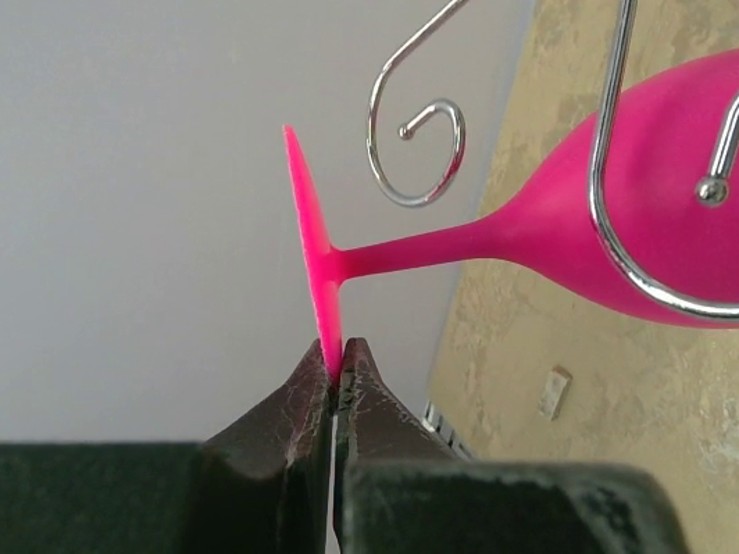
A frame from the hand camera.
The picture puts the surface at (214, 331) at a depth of 58.1cm.
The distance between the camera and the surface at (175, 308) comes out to 55.1cm.
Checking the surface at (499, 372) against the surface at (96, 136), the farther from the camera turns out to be the surface at (499, 372).
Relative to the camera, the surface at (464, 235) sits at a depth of 13.7cm.
